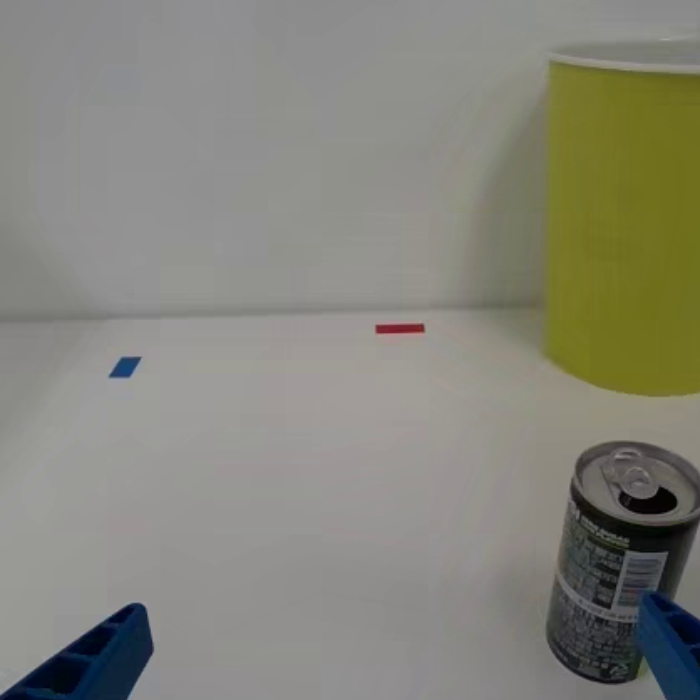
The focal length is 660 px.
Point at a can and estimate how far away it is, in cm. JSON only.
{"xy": [622, 561], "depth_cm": 25.8}
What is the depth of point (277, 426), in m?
0.487
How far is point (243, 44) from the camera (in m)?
0.517
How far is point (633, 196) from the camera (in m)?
0.426
